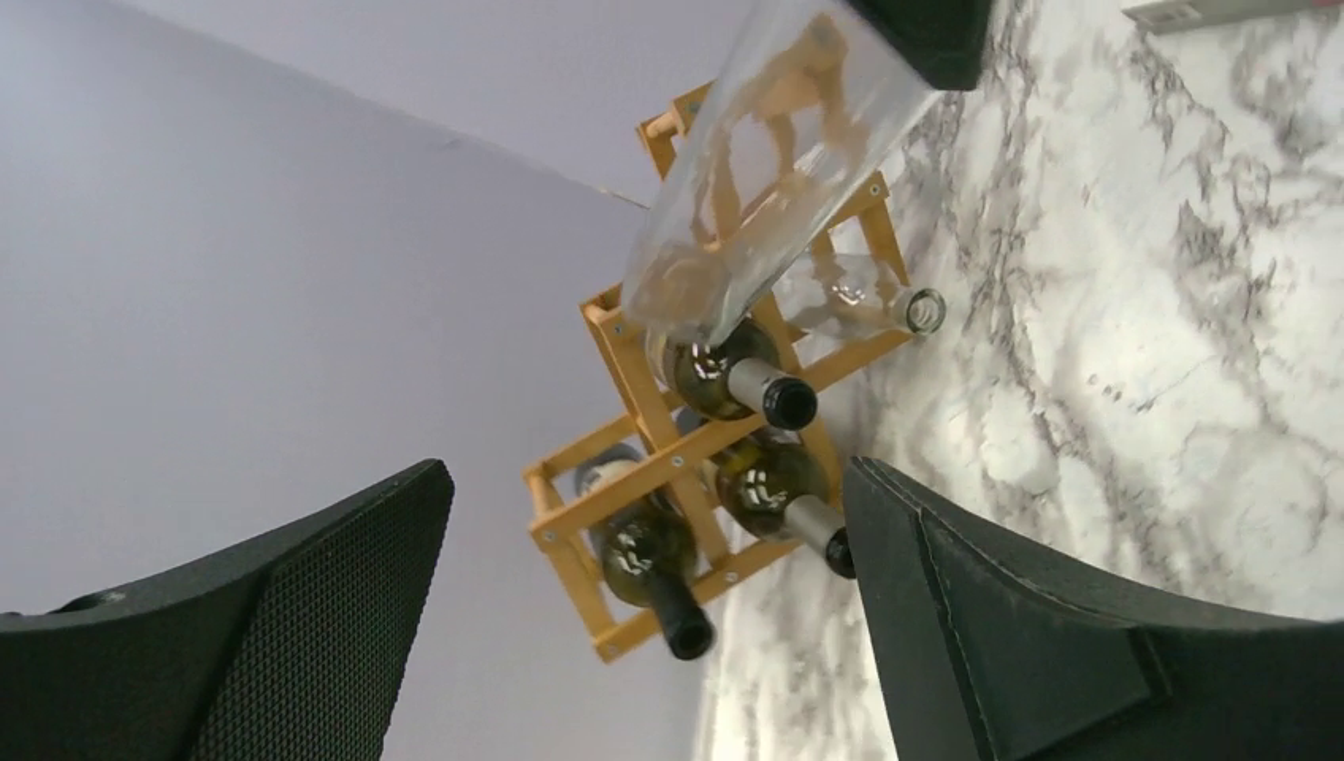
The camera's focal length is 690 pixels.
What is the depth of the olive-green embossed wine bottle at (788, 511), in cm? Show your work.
Physical size: about 6.4 cm
Edges: (759, 538), (826, 477)
Size in pixels = sqrt((826 - 759)^2 + (538 - 477)^2) = 91 px
Depth = focal length * physical size / size in pixels = 690 * 6.4 / 91 = 48.5 cm
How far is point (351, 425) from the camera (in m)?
0.653
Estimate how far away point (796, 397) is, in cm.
36.2
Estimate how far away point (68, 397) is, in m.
0.563
